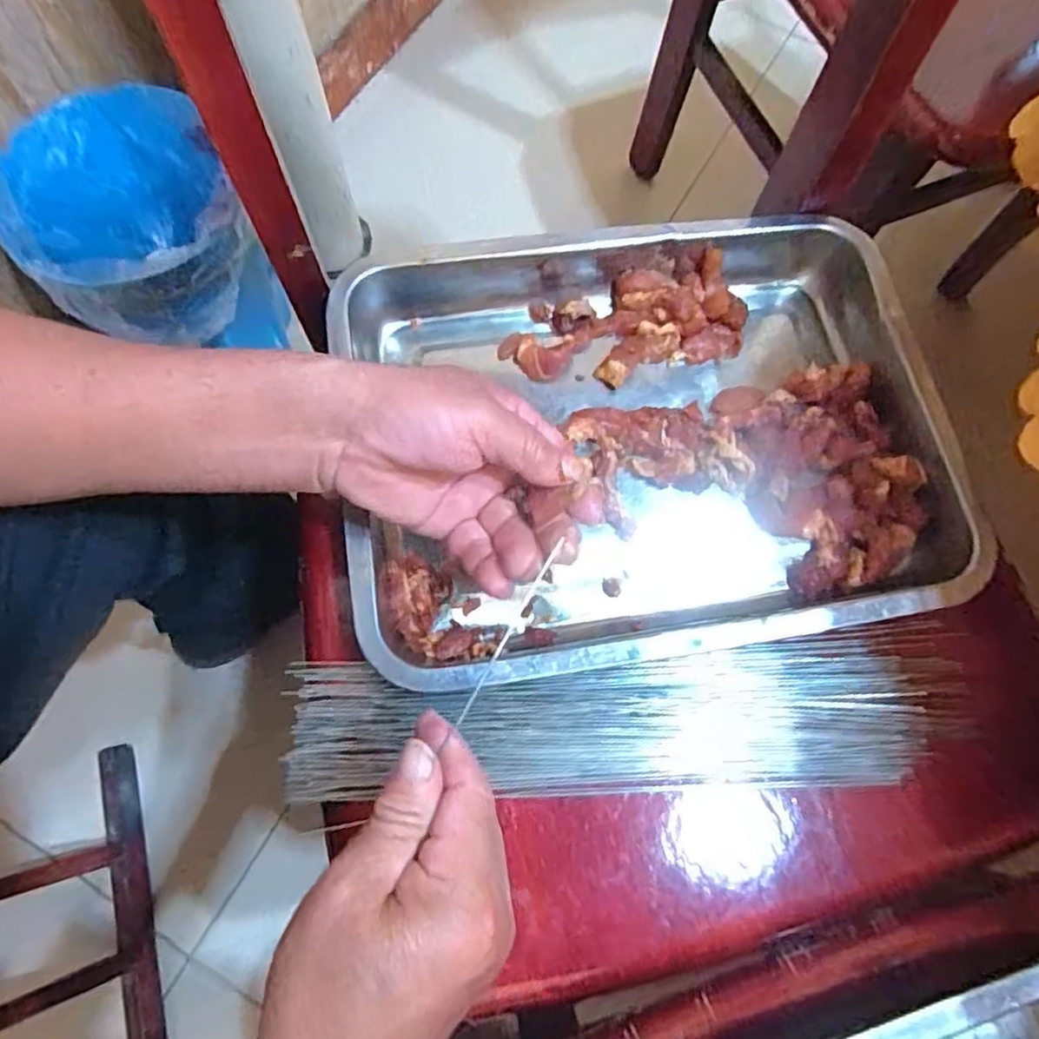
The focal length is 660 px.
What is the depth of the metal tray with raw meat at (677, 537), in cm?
39.1
